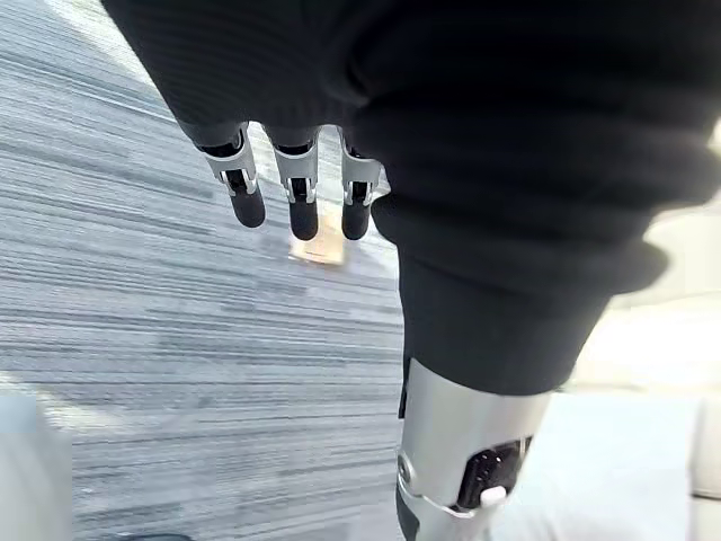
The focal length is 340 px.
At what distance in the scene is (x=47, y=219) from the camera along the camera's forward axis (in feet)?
1.614

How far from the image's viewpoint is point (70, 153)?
1.683ft

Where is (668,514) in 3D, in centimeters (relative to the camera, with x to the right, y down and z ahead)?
(61.7, 48.4, 69.4)

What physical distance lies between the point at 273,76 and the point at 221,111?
2.2 centimetres

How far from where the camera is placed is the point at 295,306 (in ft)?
2.134

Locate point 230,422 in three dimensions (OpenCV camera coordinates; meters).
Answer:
(-0.237, 0.239, 0.577)

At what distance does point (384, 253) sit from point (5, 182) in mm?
622

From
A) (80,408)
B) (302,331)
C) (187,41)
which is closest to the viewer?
(187,41)

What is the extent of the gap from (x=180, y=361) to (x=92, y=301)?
0.152 meters

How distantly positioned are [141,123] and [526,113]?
691mm

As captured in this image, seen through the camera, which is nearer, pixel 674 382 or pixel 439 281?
pixel 439 281

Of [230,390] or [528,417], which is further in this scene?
[230,390]

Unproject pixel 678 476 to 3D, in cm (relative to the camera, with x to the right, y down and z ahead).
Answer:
(63.7, 40.4, 69.5)

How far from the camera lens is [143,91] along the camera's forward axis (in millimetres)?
568

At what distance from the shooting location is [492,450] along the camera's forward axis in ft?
0.249

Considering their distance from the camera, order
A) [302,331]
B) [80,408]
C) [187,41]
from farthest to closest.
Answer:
[302,331], [80,408], [187,41]

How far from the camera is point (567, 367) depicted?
68mm

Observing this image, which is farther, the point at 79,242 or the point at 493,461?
the point at 79,242

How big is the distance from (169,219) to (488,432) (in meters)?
0.620

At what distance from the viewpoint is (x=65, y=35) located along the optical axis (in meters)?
0.525

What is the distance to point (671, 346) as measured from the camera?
2.784 ft

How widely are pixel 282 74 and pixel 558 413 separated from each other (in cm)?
97.9

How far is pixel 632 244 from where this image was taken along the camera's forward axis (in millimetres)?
54
